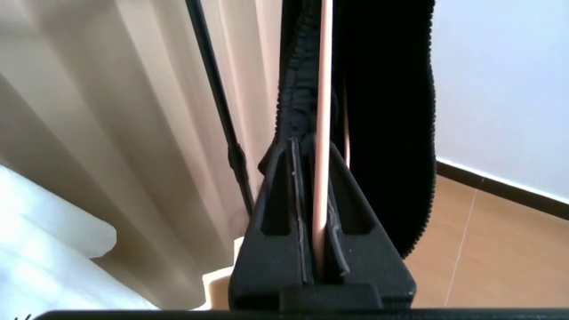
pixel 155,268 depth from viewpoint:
0.825 metres
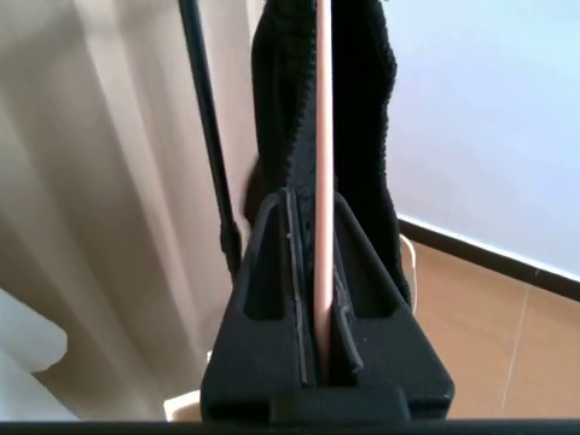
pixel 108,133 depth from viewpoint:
0.622 metres
